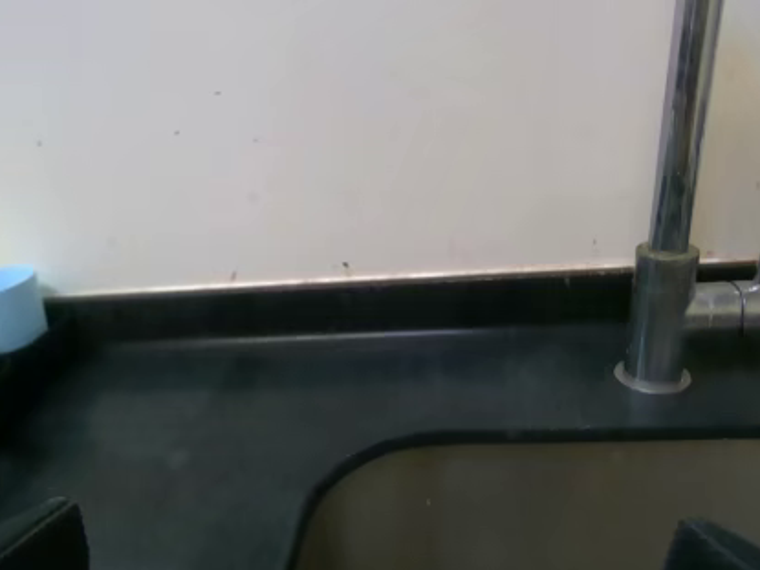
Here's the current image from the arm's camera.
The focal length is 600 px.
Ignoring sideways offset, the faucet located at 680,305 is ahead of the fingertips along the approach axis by 26.4 cm.
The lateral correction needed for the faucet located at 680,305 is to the right.
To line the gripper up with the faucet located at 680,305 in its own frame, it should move 17.9 cm right and 8.4 cm down.
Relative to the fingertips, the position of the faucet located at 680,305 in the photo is higher.
